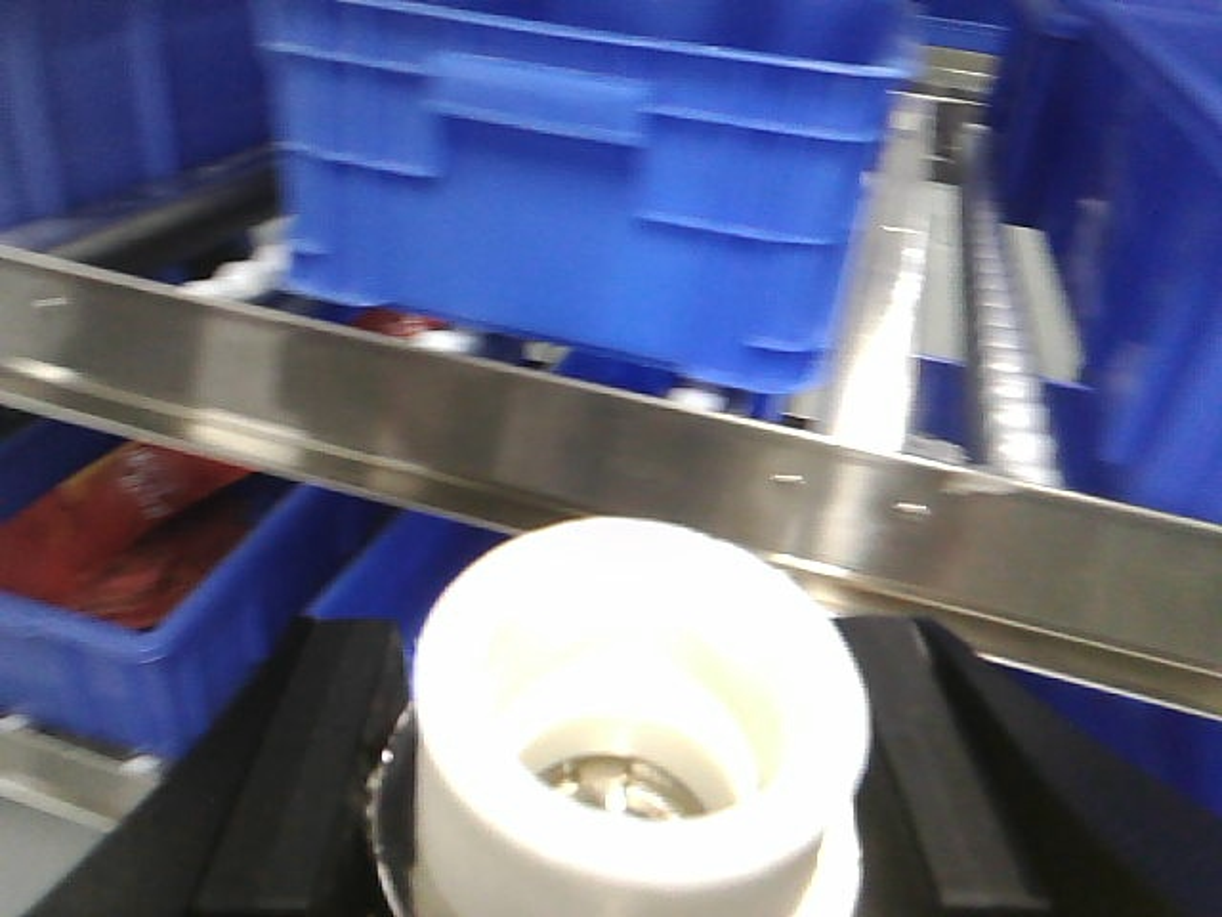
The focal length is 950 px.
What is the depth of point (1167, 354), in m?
0.400
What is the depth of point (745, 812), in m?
0.081
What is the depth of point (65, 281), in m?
0.506
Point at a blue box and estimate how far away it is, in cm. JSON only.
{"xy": [625, 176], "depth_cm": 45.5}
